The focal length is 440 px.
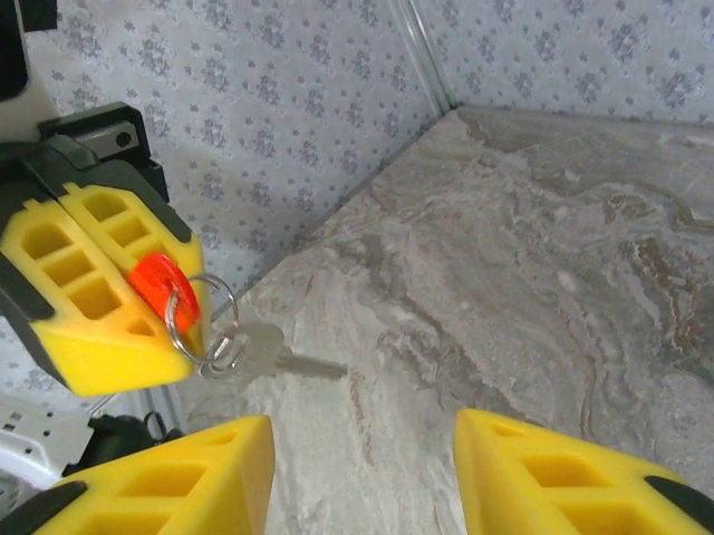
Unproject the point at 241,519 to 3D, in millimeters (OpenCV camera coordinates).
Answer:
(-20, 42, 72)

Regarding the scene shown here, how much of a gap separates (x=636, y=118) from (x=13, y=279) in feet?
2.359

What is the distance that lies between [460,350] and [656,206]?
271 millimetres

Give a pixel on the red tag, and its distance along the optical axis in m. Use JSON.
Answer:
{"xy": [163, 288], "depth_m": 0.118}

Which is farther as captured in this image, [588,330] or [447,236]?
[447,236]

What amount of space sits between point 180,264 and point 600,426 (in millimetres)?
367

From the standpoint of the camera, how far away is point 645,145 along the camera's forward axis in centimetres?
54.8

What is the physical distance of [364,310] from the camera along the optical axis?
23.23 inches

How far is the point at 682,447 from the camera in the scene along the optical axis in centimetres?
32.4

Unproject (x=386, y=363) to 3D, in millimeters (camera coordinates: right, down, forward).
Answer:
(33, 112, 511)

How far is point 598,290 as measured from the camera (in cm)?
44.5

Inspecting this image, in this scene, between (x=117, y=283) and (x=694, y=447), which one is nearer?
(x=117, y=283)

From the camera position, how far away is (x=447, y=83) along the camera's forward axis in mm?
866

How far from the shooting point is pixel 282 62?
2.347ft

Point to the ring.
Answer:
[199,318]

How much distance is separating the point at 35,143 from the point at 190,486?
0.129 metres

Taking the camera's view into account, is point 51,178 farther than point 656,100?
No

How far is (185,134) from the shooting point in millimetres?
675

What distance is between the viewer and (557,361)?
0.415m
